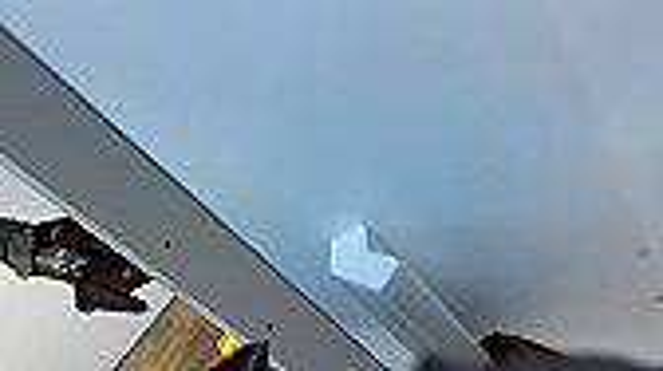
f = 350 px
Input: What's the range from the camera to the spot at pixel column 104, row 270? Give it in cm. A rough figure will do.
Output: around 39 centimeters
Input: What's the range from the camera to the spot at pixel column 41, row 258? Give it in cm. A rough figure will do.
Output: around 41 centimeters
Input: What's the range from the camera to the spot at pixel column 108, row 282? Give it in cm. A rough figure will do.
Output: around 38 centimeters
